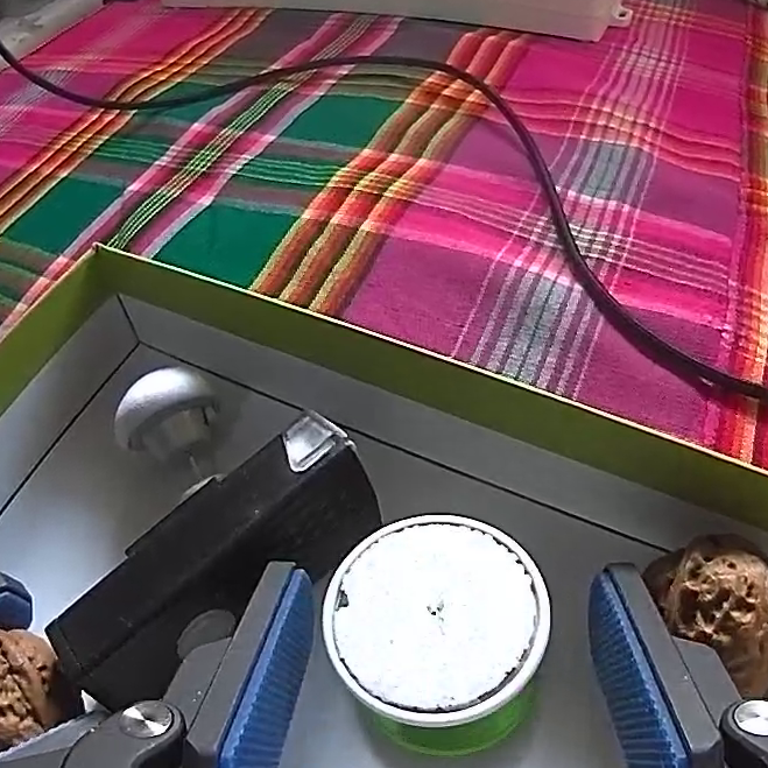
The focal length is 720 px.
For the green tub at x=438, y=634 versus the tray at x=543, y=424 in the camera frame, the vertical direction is down.
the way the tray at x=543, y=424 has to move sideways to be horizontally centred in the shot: left.
